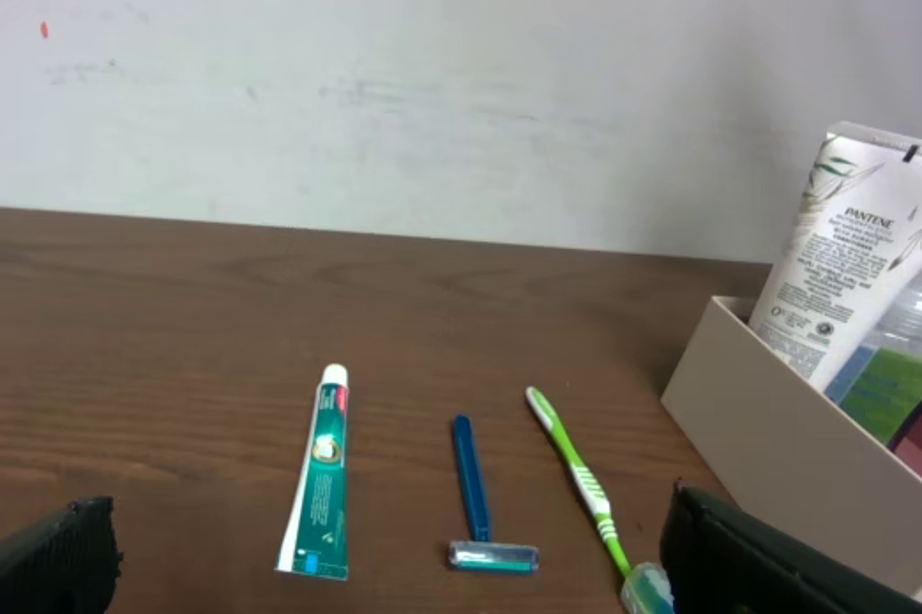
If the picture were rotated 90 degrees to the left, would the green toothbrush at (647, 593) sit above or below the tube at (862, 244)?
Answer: below
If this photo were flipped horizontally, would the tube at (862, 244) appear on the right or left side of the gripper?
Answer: left
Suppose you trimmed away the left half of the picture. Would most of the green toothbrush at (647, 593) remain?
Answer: yes
